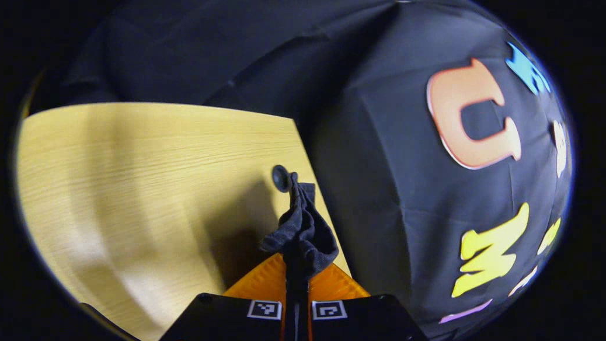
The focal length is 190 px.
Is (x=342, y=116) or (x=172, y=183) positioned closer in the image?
(x=172, y=183)

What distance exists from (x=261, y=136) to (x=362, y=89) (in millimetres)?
257

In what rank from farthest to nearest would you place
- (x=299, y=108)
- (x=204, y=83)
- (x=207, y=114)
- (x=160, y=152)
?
1. (x=299, y=108)
2. (x=204, y=83)
3. (x=207, y=114)
4. (x=160, y=152)

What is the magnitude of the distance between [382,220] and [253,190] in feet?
1.033

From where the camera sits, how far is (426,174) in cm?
34.7

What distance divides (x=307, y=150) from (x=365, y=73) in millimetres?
258

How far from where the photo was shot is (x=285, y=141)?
0.389 m

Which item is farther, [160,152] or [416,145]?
[416,145]

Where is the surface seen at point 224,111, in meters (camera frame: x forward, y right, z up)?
(0.262, -0.123, 0.105)

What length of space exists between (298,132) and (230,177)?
0.279 meters

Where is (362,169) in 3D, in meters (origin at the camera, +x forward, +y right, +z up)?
(0.408, 0.136, 0.003)

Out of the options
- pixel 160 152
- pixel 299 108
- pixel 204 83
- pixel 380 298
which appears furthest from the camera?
pixel 299 108

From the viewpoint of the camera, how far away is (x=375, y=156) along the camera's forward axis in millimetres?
391

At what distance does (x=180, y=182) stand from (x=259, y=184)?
0.410ft

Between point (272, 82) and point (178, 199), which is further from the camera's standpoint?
point (272, 82)

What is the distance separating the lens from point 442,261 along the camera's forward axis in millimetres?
337

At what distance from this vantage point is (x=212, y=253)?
0.167 metres

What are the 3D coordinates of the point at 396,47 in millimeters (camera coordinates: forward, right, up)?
(309, 221, 335)

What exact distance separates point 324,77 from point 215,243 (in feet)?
1.463

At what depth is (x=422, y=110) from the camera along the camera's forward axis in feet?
1.080

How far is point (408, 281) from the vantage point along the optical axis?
383 mm

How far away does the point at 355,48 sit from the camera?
351 millimetres

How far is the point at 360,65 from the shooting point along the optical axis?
0.360 m
